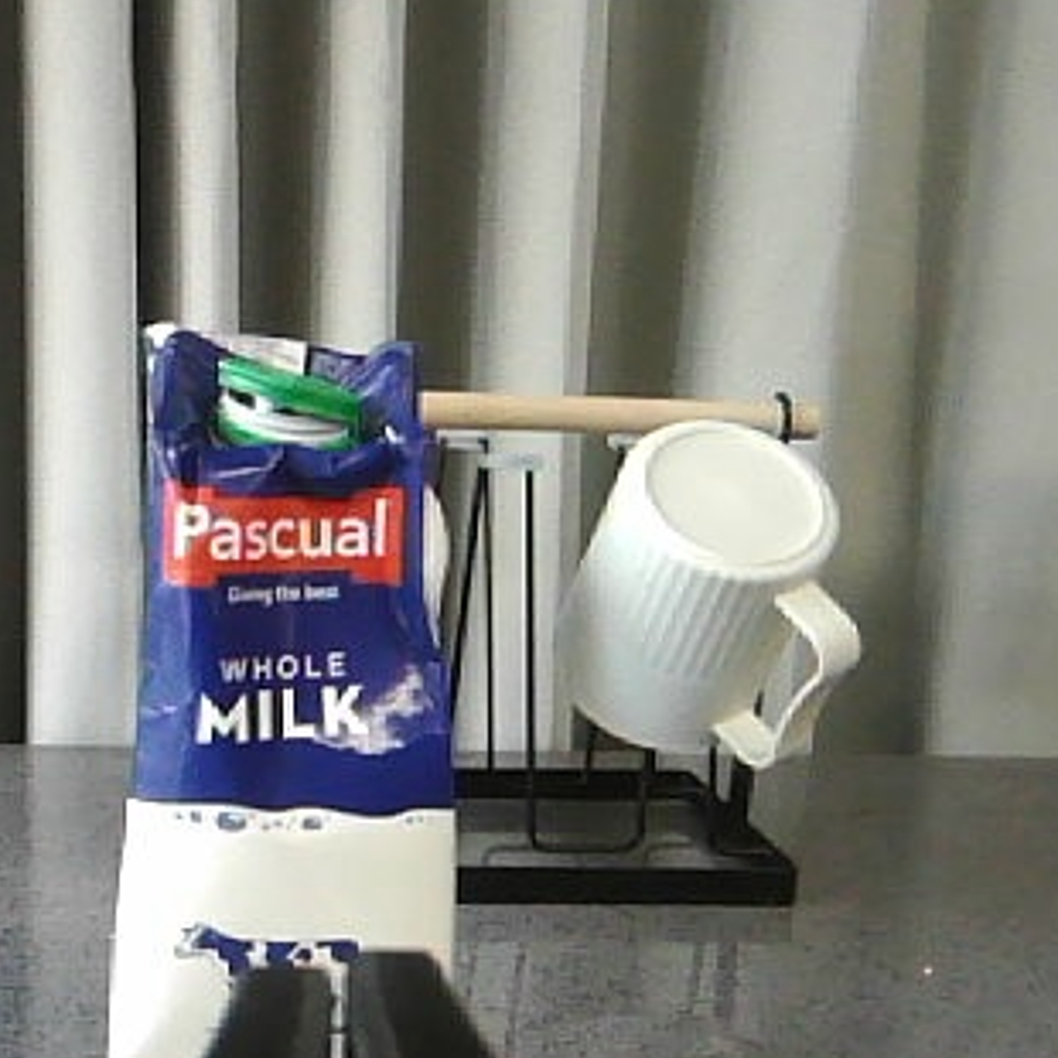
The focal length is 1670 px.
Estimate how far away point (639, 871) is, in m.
0.596
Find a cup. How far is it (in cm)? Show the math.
Pixel: (691, 595)
Edge pixels: (660, 747), (787, 449)
Span in pixels = √((787 − 660)² + (747 − 449)²) = 324 px
Actual span ≈ 11.5 cm
Distance from the camera = focal length × actual span ÷ span in pixels = 1670 × 11.5 ÷ 324 = 59.3 cm
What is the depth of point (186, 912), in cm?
33.9
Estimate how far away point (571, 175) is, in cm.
72.4
